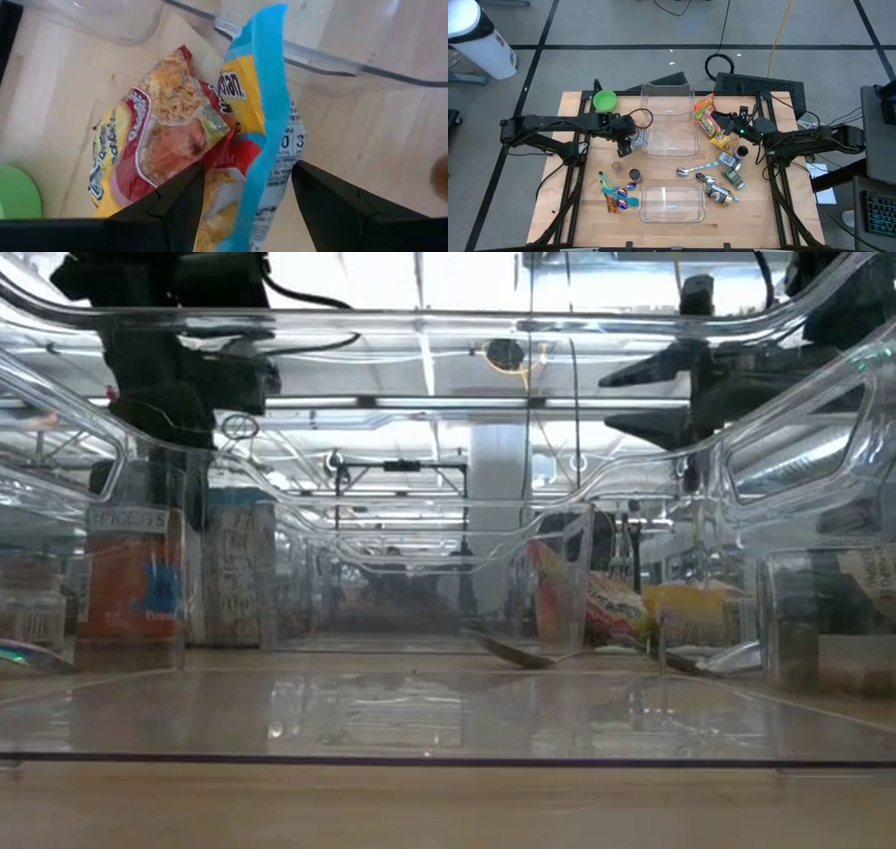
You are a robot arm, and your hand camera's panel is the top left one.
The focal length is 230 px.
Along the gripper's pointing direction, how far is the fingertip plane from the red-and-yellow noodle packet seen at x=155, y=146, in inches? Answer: 0.5 inches
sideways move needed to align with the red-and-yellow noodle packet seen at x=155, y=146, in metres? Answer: Left: 0.047 metres
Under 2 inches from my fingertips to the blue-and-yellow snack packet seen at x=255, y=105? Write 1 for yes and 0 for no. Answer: 1
